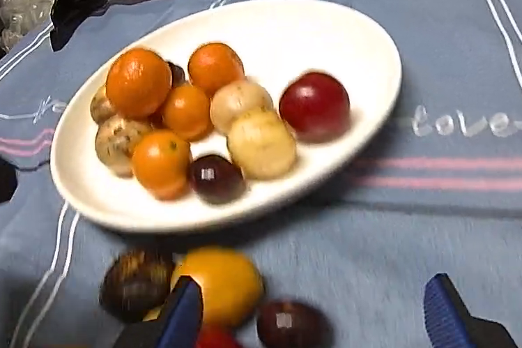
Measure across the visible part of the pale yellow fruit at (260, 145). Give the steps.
True size: about 3.5 cm
Edges: (234, 161), (289, 129)
Apparent size = sqrt((289 - 234)^2 + (161 - 129)^2) = 64 px
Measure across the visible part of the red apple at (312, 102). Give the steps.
True size: about 4.1 cm
Edges: (296, 80), (338, 135)
Apparent size = sqrt((338 - 296)^2 + (135 - 80)^2) = 69 px
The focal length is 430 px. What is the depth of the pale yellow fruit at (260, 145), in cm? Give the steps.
Depth = focal length * true size / apparent size = 430 * 3.5 / 64 = 23.5 cm
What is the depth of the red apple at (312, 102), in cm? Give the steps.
Depth = focal length * true size / apparent size = 430 * 4.1 / 69 = 25.6 cm
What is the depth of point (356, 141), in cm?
21.9
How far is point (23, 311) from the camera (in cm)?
20.9
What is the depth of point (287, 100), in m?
0.248
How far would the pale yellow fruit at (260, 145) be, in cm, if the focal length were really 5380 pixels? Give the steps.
Depth = focal length * true size / apparent size = 5380 * 3.5 / 64 = 294.2 cm
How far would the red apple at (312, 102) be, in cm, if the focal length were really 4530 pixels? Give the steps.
Depth = focal length * true size / apparent size = 4530 * 4.1 / 69 = 269.2 cm
